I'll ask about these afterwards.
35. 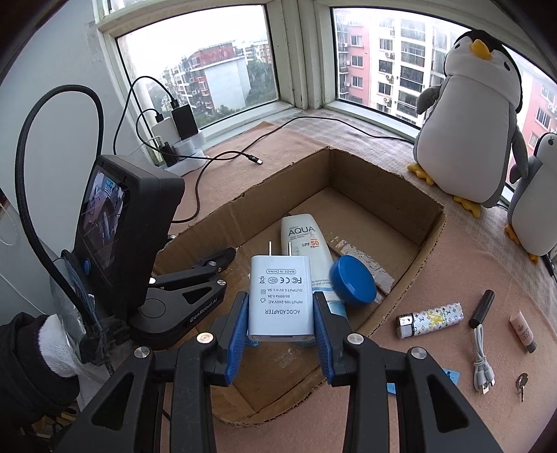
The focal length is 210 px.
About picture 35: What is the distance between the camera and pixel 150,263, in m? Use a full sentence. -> The distance between the camera and pixel 150,263 comes out to 0.100 metres.
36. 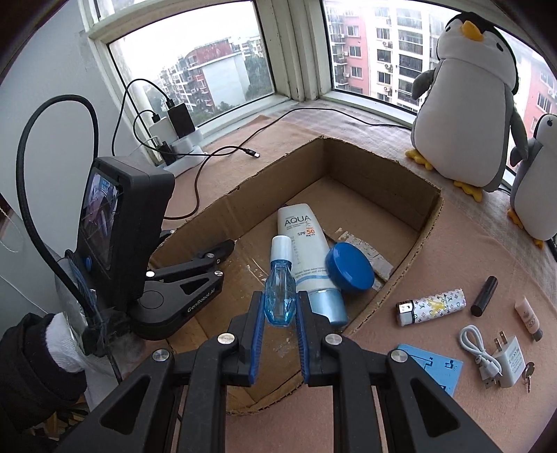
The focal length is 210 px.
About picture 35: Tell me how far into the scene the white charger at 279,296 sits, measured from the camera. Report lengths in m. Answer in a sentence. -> From where the picture was taken, the white charger at 279,296 is about 0.110 metres away.
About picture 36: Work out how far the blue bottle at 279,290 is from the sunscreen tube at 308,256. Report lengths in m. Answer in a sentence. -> From the blue bottle at 279,290 to the sunscreen tube at 308,256 it is 0.081 metres.
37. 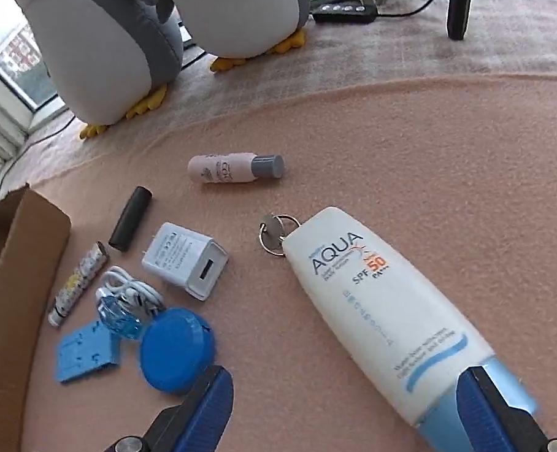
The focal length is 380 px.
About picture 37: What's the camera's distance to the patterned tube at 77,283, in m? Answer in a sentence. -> The estimated depth of the patterned tube at 77,283 from the camera is 0.281 metres.
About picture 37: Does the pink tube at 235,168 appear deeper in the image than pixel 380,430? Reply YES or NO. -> YES
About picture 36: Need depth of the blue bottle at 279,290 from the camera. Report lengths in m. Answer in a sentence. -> Measured from the camera, the blue bottle at 279,290 is 0.114 metres away.
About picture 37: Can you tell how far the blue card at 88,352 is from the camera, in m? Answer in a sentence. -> The blue card at 88,352 is at a depth of 0.240 metres.
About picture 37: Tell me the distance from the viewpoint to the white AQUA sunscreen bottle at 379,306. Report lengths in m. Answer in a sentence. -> The distance between the camera and the white AQUA sunscreen bottle at 379,306 comes out to 0.144 metres.
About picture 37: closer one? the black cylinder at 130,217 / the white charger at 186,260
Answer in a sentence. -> Comparing how far the black cylinder at 130,217 and the white charger at 186,260 are from the camera, the nearer is the white charger.
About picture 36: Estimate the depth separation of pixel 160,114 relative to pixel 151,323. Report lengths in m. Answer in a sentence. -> Measured from the camera, pixel 160,114 sits behind pixel 151,323 by 0.235 metres.
